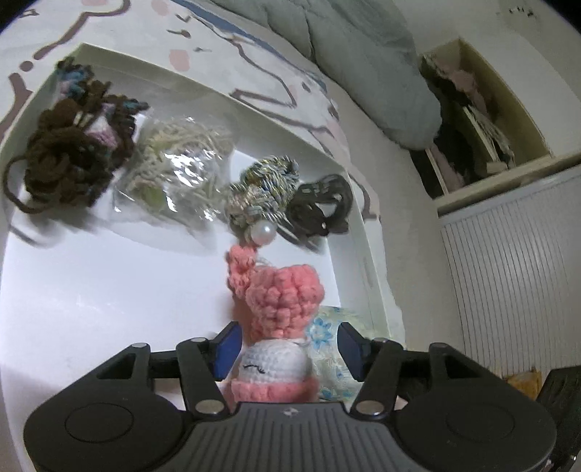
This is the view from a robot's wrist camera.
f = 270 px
Give me the depth of the pink doll @ (280,308).
A) 14 cm
B) 20 cm
A
Distance of the spot at pixel (332,375) relative to the pink doll @ (280,308)?
A) 9 cm
B) 33 cm
C) 5 cm
D) 17 cm
A
Seen from the camera, which is farther off, the spot at pixel (150,167) or the spot at pixel (215,74)?
A) the spot at pixel (215,74)
B) the spot at pixel (150,167)
A
